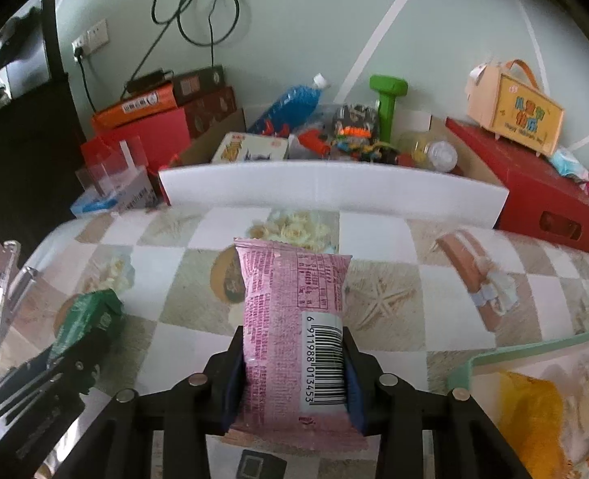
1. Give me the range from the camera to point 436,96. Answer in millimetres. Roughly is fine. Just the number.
395
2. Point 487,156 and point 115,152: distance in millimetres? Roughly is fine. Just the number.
626
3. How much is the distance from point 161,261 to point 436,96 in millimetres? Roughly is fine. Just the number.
553
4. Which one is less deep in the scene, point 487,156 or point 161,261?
point 161,261
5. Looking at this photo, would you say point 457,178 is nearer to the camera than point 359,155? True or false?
true
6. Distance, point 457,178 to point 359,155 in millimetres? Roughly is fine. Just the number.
175
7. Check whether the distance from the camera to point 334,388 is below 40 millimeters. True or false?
false
